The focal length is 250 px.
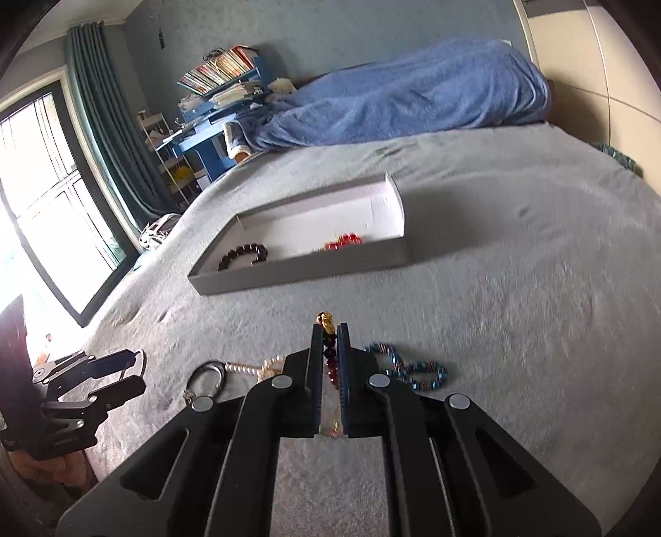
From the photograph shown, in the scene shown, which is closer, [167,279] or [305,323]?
[305,323]

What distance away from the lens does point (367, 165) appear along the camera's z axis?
0.558 m

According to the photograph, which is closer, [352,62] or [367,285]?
[367,285]

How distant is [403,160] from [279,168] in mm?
436

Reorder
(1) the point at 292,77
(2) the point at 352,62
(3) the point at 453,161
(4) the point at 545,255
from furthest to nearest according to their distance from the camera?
1. (1) the point at 292,77
2. (2) the point at 352,62
3. (3) the point at 453,161
4. (4) the point at 545,255

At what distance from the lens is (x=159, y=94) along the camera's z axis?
149.0 centimetres

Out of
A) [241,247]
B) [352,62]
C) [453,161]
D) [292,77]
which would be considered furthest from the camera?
[292,77]

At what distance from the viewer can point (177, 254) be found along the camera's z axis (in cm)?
49.4

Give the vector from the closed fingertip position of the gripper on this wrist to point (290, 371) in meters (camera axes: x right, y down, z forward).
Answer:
(-0.014, -0.002, -0.047)

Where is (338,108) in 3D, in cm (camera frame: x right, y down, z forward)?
(4.5, -65.9, 88.2)

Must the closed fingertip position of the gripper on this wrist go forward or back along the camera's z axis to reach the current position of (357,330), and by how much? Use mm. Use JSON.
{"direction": "forward", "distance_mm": 92}

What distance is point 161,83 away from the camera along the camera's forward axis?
4.667 ft

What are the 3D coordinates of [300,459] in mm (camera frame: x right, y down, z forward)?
(-18, 131, 140)

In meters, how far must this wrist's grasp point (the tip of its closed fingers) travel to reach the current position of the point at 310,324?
0.116

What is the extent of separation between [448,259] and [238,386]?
24.5 cm

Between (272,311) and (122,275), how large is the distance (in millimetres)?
2160

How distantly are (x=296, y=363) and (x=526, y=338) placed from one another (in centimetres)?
18.3

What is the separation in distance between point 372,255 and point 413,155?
41.4 centimetres

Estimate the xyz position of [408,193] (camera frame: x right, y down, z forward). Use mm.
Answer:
(135, -129, 396)

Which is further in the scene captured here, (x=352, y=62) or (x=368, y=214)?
(x=352, y=62)

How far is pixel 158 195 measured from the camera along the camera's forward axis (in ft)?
5.790

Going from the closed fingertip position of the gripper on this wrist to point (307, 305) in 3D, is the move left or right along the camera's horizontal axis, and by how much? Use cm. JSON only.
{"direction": "left", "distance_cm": 2.2}

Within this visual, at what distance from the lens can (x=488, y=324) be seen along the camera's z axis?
17.7 centimetres

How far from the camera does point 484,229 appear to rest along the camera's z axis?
0.268 metres

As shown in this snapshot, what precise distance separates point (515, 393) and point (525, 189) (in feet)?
1.124

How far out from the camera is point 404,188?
0.416 meters

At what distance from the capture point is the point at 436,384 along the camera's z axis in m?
0.157
